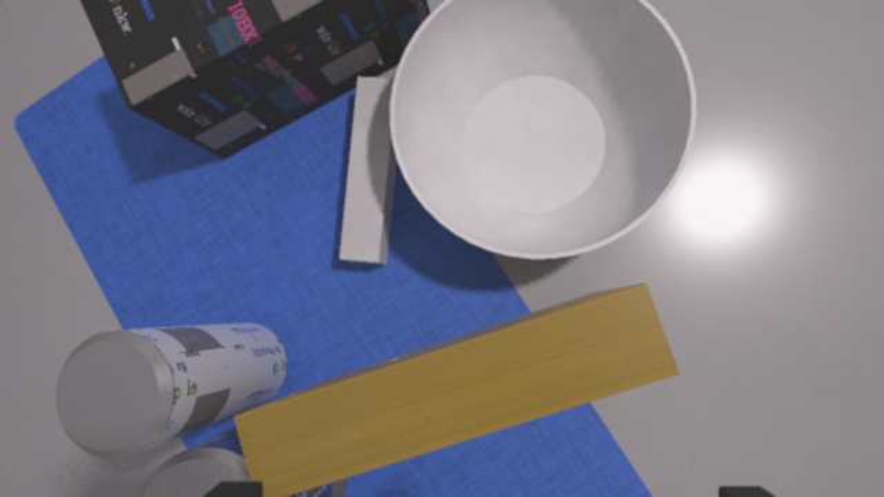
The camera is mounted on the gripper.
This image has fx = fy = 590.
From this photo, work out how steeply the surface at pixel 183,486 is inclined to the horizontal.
0 degrees
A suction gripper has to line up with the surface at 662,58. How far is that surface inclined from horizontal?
77 degrees
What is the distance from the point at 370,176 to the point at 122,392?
17.6 cm
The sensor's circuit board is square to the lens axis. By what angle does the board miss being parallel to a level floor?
9 degrees
